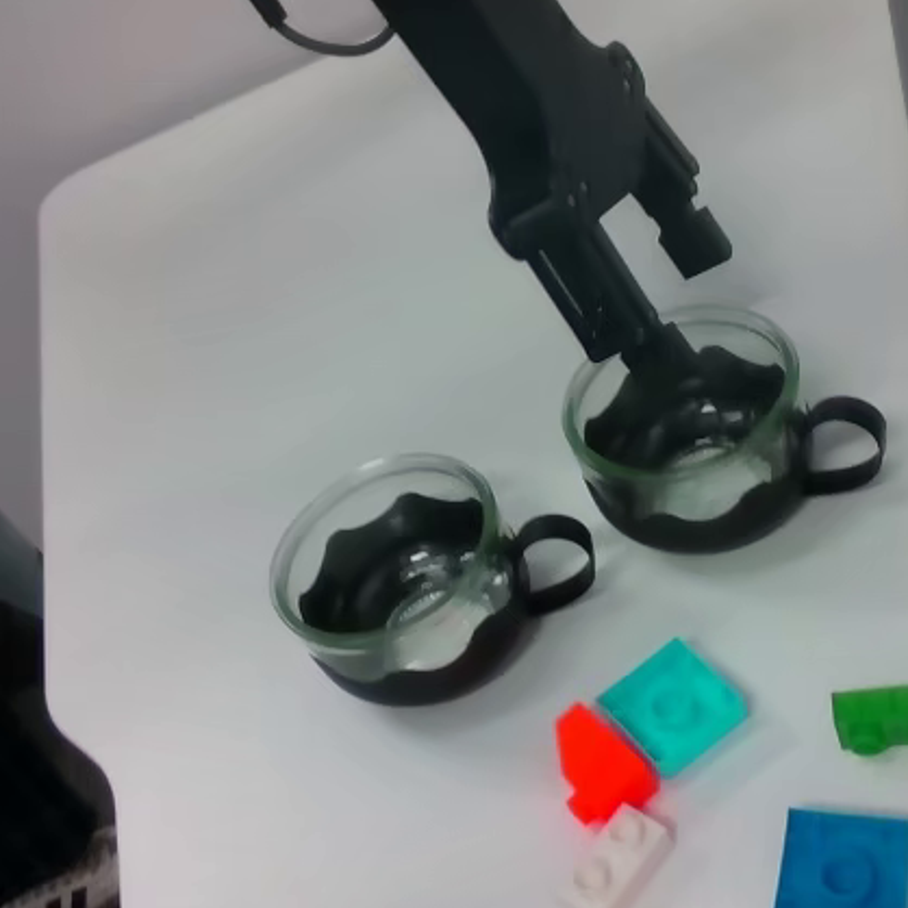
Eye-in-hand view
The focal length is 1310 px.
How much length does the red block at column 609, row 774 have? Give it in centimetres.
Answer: 2.8 centimetres
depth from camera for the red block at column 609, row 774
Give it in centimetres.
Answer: 36.7 centimetres
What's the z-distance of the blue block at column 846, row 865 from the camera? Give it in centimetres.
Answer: 33.2 centimetres
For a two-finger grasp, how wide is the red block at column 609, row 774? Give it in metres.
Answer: 0.019 metres
